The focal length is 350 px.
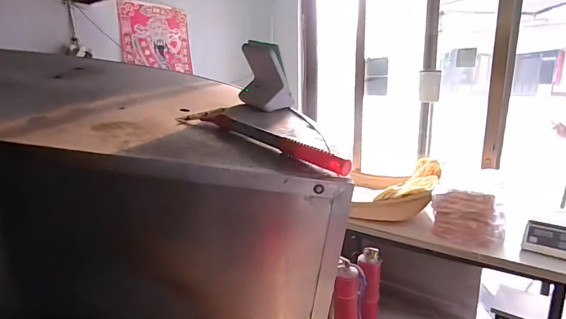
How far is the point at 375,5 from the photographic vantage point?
78.70 inches

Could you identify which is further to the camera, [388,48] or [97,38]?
[388,48]

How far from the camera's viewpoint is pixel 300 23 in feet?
7.453

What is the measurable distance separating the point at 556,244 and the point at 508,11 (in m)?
1.109

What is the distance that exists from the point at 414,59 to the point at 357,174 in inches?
31.28

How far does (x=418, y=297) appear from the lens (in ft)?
6.863

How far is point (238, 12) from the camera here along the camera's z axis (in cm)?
232.1

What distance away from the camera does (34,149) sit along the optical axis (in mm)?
493

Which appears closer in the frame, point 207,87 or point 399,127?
point 207,87

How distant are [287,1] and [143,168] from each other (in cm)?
218.6

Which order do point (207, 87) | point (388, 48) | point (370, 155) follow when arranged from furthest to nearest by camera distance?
point (370, 155), point (388, 48), point (207, 87)

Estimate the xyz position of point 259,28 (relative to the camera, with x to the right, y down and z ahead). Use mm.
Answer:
(-159, -890, 2392)

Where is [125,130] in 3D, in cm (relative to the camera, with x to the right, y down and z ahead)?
(-25.5, -4.6, 57.2)

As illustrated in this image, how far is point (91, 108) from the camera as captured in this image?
0.648 m

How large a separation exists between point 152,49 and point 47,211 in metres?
1.463

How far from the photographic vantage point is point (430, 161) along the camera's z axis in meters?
1.995

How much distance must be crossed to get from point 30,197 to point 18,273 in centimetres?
14.5

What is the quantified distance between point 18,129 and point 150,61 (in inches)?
56.05

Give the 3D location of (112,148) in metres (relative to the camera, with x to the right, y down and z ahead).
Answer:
(-0.238, -0.015, 0.491)

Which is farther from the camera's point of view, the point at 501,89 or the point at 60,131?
the point at 501,89

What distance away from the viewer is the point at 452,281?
80.96 inches

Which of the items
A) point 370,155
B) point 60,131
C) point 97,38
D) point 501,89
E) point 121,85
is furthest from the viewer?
point 370,155

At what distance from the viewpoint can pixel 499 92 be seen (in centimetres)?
185.5
